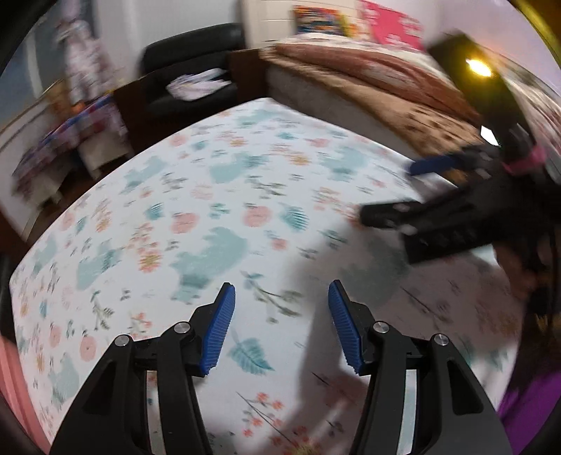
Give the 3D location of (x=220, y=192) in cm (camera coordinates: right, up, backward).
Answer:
(-5.5, 3.6, -19.1)

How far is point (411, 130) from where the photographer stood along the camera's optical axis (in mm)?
292

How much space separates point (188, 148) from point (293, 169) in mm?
143

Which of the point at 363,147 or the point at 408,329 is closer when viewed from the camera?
the point at 408,329

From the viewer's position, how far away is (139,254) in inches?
5.93

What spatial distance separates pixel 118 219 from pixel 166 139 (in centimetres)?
13.6

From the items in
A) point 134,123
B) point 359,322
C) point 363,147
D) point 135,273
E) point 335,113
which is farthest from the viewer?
point 134,123

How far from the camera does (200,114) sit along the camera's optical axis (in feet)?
3.23

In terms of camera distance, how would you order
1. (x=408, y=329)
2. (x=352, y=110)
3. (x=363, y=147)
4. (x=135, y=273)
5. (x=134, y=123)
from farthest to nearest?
(x=134, y=123)
(x=352, y=110)
(x=363, y=147)
(x=135, y=273)
(x=408, y=329)

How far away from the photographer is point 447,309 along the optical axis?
0.362ft

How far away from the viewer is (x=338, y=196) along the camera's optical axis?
0.18 metres

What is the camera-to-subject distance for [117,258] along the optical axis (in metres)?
0.15

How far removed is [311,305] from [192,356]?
0.08m

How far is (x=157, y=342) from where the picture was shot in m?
0.07

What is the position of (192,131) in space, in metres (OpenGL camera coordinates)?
(-0.124, 0.142, -0.260)

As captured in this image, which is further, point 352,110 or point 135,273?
point 352,110

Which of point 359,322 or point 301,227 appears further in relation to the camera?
point 301,227

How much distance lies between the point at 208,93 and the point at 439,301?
1.23 metres

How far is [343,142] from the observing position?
23.3cm

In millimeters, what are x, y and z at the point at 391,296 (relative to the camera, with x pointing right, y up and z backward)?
(72, -42, -123)

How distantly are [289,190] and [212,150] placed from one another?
12.0 cm

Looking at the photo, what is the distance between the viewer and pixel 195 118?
3.254ft

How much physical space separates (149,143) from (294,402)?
1370 mm
